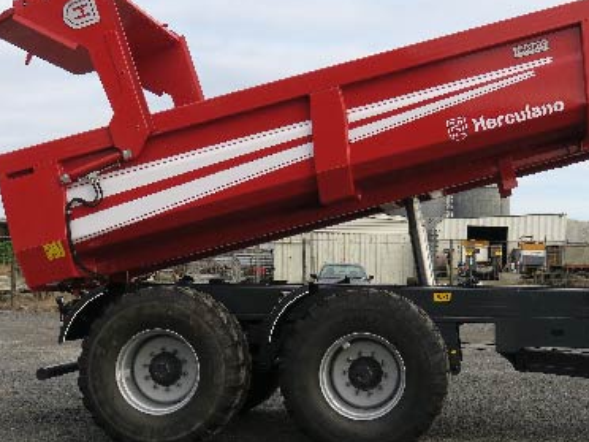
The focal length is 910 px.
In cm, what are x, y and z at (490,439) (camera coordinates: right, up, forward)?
(151, -169, 694)

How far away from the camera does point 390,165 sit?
22.0 ft

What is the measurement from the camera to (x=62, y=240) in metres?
7.10

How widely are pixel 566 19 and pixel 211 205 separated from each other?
2929 millimetres

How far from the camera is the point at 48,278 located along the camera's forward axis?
7218 millimetres

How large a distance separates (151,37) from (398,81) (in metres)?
2.40

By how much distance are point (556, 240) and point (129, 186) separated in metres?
47.1

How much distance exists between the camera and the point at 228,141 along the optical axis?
22.4 ft

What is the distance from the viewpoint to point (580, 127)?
6.56 meters

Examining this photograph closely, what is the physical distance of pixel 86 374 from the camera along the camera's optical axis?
22.9ft

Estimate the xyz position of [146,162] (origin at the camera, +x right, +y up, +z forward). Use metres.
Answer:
(-1.10, 0.44, 6.95)

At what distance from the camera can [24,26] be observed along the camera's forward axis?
7094 mm

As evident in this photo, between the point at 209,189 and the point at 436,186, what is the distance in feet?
5.64

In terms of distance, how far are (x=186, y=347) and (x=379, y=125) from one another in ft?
7.16

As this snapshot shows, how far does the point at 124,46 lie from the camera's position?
23.0 ft

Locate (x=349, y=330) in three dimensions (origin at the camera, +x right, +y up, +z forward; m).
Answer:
(0.39, -0.78, 6.49)

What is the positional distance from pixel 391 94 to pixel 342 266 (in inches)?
517

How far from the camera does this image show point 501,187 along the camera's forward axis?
7.03m
